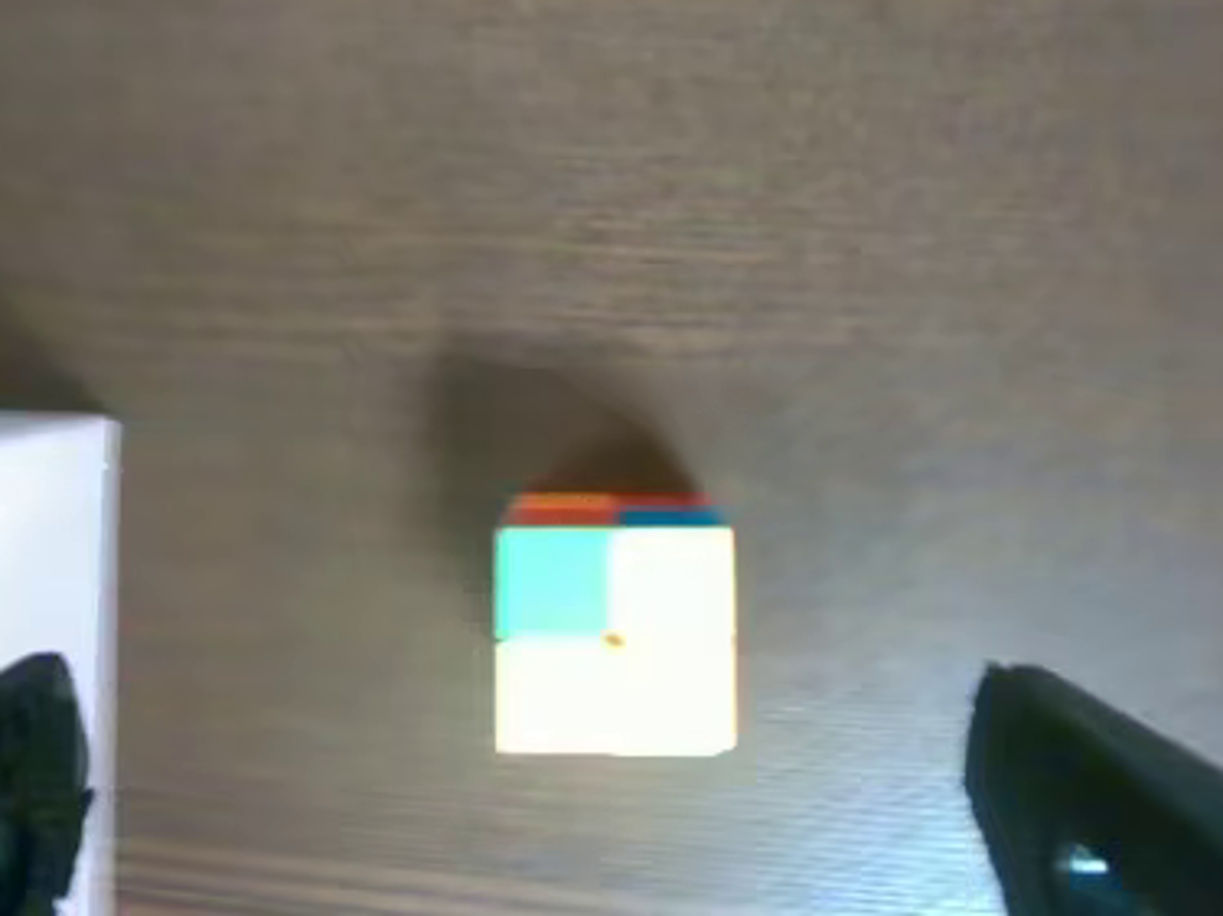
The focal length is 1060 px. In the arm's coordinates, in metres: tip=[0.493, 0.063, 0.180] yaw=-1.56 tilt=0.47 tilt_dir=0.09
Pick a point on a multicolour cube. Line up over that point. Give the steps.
Multicolour cube: at (618, 562)
Spot straight below the gripper: (565, 492)
Gap right in the picture ≈ 0.012 m
Gap up in the picture ≈ -0.011 m
Picture right, in the arm's axes = (cos(yaw), sin(yaw)) = (cos(-1.56), sin(-1.56)) = (0.011, -1.000)
Picture up, in the arm's axes = (-sin(yaw), cos(yaw)) = (1.000, 0.011)
Move = gap right · picture right + gap up · picture up = 0.012 · (0.011, -1.000) + (-0.011) · (1.000, 0.011) = (-0.011, -0.012) m
Target = tip + move = (0.493, 0.063) + (-0.011, -0.012) = (0.482, 0.051) m
Distance to move = √((-0.011)² + (-0.012)²) = 0.016 m
Lined up before the move (within 0.02 m)? 0.016 < 0.02, so yes
